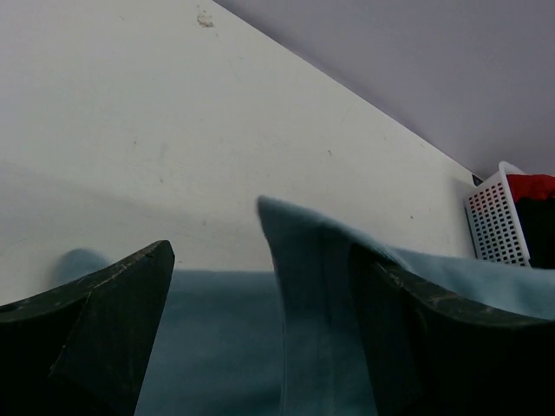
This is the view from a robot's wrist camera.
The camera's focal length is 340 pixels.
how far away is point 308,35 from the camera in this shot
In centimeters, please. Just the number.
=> 56.1
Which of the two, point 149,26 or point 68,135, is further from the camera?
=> point 149,26
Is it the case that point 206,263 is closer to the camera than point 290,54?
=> Yes
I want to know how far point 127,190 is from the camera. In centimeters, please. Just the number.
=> 34.2
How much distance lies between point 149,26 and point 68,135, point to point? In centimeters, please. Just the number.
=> 19.4
